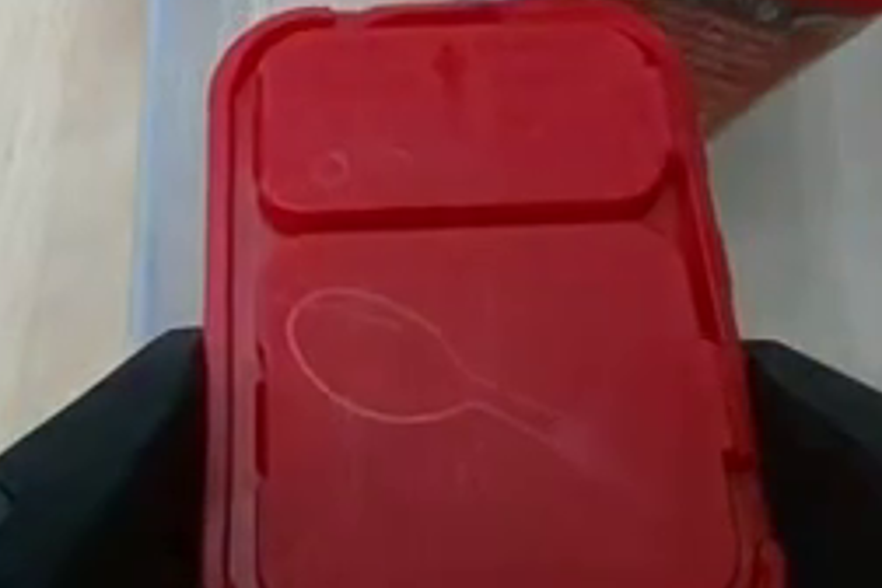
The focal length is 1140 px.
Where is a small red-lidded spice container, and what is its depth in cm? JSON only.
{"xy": [495, 561], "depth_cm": 8.7}
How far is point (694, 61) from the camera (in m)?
0.137
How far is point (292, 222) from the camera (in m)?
0.101
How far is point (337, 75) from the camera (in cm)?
10.6
